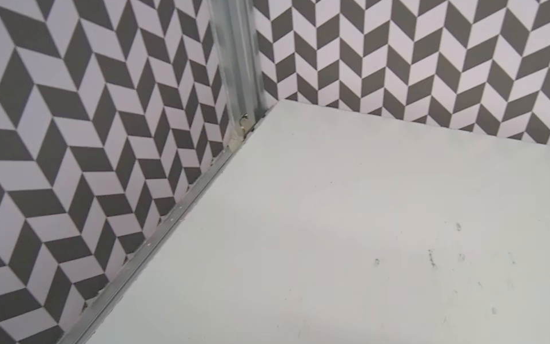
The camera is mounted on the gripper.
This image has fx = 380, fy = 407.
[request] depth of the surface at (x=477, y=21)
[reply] About 15.0 inches
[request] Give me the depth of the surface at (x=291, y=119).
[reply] About 17.5 inches
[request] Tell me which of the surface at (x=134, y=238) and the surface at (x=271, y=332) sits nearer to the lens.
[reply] The surface at (x=271, y=332)
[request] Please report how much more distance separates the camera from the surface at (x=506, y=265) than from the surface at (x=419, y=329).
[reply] About 1.4 inches
